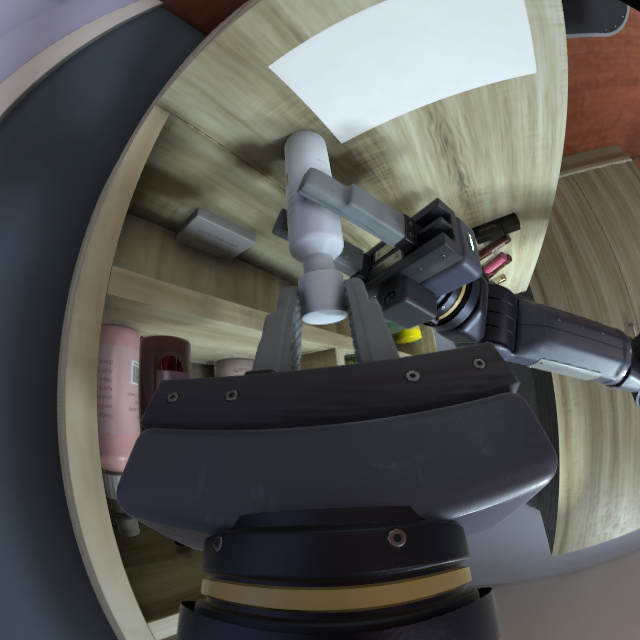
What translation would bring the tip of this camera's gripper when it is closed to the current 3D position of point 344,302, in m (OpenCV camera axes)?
(0.012, 0.004, -0.013)

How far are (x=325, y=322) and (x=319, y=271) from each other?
32 mm

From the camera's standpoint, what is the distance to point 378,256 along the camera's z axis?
21.5cm

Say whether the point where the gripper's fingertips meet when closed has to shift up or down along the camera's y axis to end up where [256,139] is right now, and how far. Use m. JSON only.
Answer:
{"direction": "up", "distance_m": 0.135}

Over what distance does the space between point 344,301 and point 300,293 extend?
0.083 feet

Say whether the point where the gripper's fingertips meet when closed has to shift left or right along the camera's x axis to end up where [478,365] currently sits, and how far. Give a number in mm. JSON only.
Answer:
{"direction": "right", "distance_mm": 43}

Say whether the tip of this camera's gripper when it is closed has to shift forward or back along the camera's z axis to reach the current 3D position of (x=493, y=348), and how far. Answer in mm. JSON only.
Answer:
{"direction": "back", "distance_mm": 91}

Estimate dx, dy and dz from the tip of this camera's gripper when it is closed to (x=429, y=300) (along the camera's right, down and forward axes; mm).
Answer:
(77, 0, 24)

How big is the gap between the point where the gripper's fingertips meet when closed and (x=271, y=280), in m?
0.275

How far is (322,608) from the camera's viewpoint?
23mm

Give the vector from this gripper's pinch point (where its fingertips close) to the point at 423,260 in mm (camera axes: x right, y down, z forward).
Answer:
(65, -25, 4)

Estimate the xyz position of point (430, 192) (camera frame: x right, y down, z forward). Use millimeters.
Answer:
(124, -143, 268)

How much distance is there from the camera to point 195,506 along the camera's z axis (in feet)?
0.146

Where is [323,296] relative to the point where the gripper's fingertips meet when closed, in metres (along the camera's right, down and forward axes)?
(0.000, 0.001, -0.018)

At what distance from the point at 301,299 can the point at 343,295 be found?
0.023m

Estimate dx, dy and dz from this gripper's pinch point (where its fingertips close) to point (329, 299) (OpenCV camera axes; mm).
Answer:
(3, 3, -19)

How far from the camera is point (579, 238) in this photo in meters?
0.811

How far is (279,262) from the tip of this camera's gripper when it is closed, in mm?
249

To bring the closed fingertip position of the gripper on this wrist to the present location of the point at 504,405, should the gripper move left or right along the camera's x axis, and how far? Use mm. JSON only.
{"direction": "right", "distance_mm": 43}

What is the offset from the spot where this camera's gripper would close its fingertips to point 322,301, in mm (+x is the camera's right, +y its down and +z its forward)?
(0, 4, -19)
